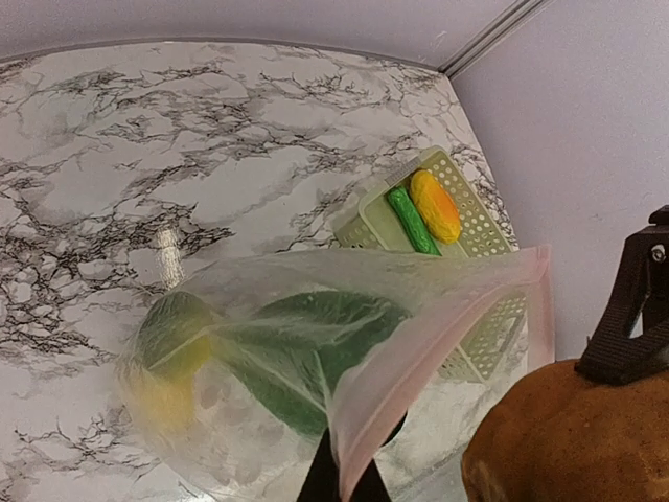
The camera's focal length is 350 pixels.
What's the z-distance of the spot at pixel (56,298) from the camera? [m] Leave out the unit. 0.284
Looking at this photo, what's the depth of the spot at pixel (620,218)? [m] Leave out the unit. 0.507
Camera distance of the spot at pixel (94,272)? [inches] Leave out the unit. 12.2
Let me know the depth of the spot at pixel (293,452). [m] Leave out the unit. 0.346
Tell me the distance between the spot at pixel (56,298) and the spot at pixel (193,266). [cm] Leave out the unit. 16.1
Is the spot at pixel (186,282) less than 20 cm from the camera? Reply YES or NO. NO
